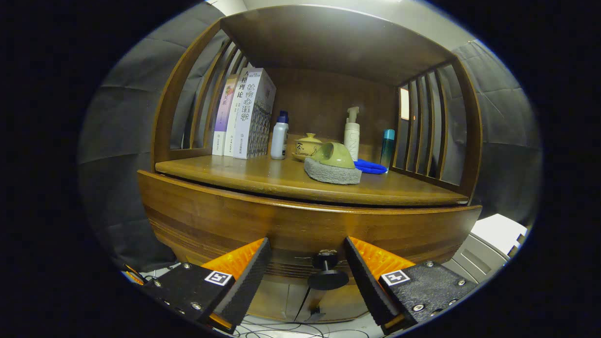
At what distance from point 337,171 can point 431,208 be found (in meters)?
0.142

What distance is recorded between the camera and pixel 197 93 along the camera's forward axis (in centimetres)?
66.9

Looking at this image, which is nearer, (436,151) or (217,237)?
(217,237)

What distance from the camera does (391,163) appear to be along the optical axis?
0.485 metres

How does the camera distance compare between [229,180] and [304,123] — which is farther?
[304,123]

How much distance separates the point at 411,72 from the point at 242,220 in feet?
1.887

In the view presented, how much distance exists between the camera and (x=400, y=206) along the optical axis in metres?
0.160

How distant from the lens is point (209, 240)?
15.0 centimetres

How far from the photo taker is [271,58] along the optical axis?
0.389 m

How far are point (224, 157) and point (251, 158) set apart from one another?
0.209 feet

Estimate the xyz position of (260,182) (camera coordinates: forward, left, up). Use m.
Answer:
(0.168, 0.043, -0.016)

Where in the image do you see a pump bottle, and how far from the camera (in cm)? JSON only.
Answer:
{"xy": [351, 133], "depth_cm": 41.1}

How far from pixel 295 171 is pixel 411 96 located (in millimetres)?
447

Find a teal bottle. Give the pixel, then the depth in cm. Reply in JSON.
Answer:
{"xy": [387, 148], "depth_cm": 40.2}

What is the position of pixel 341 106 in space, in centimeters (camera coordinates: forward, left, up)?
(47.8, -13.1, 23.6)

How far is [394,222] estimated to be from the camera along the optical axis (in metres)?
0.138

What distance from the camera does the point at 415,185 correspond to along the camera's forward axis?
0.242 metres

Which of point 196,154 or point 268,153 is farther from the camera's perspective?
point 268,153

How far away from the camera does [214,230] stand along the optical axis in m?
0.148

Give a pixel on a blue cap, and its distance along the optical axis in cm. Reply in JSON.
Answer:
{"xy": [283, 118], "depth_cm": 38.1}
